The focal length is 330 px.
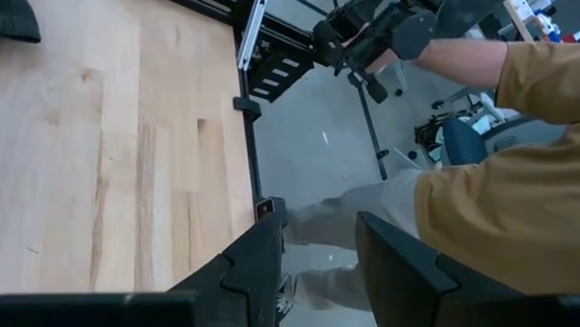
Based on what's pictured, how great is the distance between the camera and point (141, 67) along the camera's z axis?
20.47 inches

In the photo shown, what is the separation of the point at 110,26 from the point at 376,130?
251.0 cm

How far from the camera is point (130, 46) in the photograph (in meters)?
0.52

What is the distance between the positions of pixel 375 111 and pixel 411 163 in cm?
55.4

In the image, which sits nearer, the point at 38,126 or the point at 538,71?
the point at 38,126

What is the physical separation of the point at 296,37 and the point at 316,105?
1618mm

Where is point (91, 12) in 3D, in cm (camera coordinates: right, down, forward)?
(-31.0, -23.5, 50.4)

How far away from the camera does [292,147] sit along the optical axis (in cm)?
204.5

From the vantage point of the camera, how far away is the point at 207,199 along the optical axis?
494mm

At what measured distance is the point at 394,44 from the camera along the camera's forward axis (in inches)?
21.11

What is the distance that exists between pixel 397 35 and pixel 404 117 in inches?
114.19

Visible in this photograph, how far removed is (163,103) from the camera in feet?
1.69

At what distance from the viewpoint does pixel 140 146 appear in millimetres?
464

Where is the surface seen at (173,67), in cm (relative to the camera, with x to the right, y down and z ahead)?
(-20.1, -16.5, 56.0)

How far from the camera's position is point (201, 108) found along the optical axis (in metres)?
0.56

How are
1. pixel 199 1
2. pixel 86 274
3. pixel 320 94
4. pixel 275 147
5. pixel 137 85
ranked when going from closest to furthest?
pixel 86 274
pixel 137 85
pixel 199 1
pixel 275 147
pixel 320 94

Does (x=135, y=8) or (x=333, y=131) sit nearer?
(x=135, y=8)

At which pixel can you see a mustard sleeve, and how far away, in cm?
(552, 82), 52.3 cm
